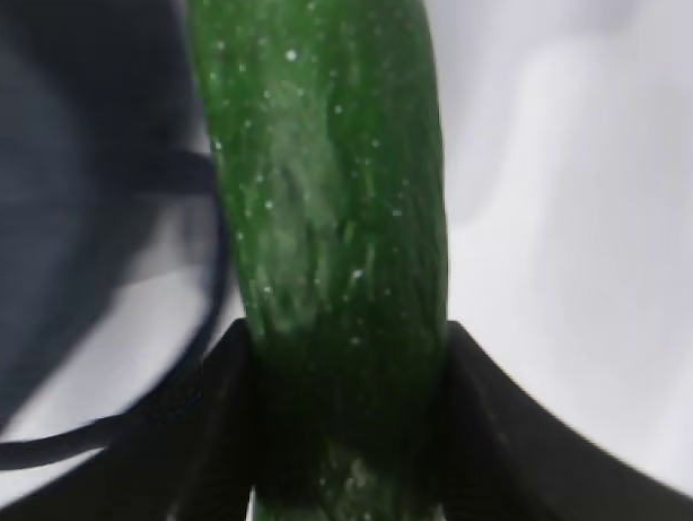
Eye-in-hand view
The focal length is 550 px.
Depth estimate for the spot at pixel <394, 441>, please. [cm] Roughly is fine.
10 cm
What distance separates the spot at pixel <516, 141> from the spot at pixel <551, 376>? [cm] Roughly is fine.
10 cm
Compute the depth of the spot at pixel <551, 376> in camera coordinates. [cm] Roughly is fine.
23 cm
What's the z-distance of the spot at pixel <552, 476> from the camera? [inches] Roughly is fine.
3 in
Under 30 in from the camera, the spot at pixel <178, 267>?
Yes
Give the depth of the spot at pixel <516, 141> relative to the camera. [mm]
217 mm
